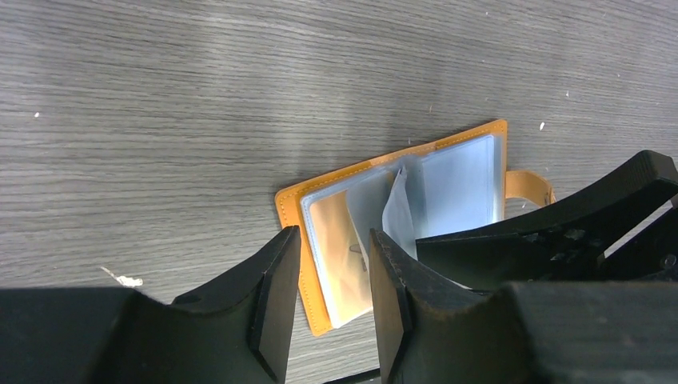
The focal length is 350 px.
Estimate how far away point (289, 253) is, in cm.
11.5
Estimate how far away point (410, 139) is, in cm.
20.5
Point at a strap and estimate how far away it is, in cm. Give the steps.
Position in the image: (528, 186)
Opposite edges: (527, 199), (534, 173)
Size in pixels = √((534 − 527)² + (199 − 173)²) = 27 px
Physical size ≈ 1.9 cm
Depth = focal length × physical size / size in pixels = 350 × 1.9 / 27 = 24.6 cm
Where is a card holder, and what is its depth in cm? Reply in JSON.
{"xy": [333, 204], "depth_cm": 19.0}
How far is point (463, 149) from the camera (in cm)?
21.1
